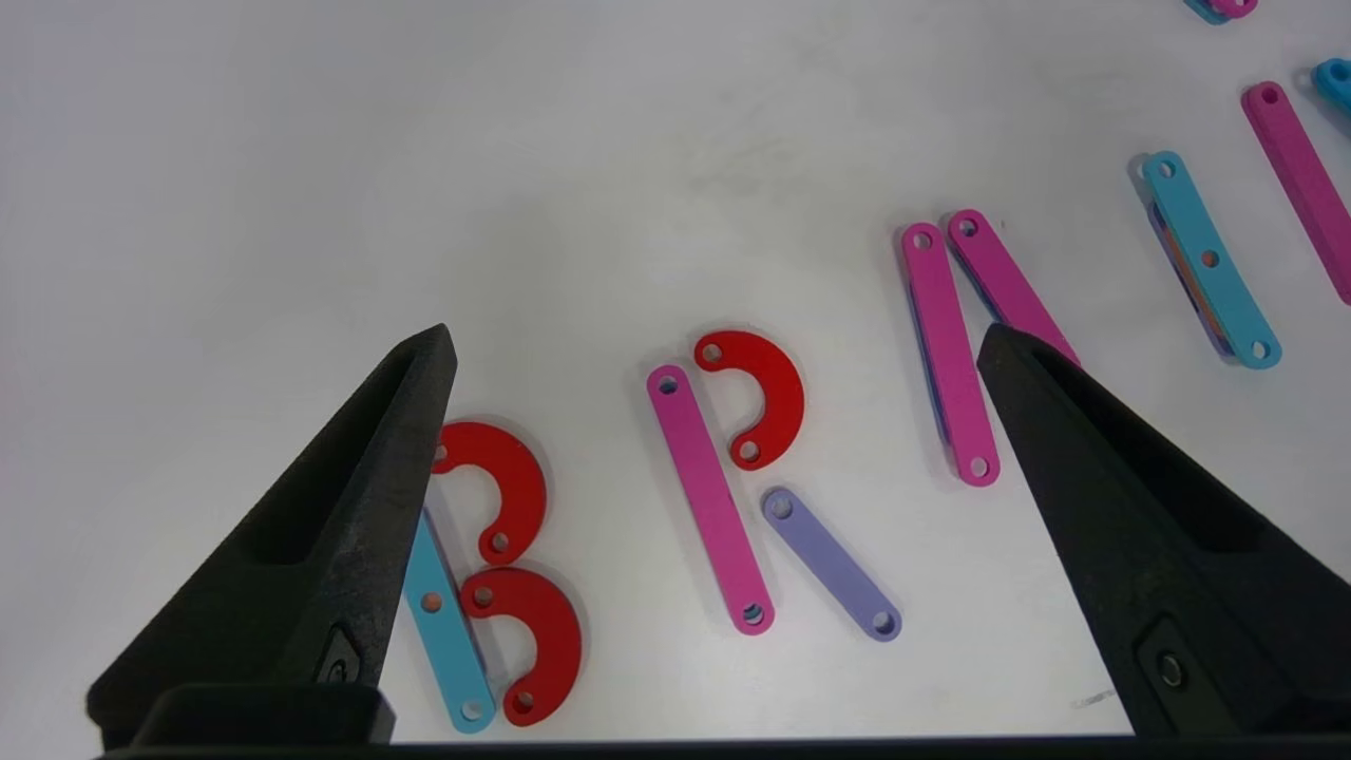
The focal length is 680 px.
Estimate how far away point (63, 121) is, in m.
0.342
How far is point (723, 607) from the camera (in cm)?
32.0
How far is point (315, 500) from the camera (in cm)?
8.3
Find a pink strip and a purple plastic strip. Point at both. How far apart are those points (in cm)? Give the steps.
Pink strip: at (747, 603), depth: about 31.1 cm
Purple plastic strip: at (823, 555), depth: about 32.0 cm
Gap across the image: about 4.2 cm
Depth gap = 32.0 - 31.1 = 0.9 cm
Total distance = sqrt(gap across the image^2 + depth gap^2) = sqrt(4.2^2 + 0.9^2) = 4.3 cm
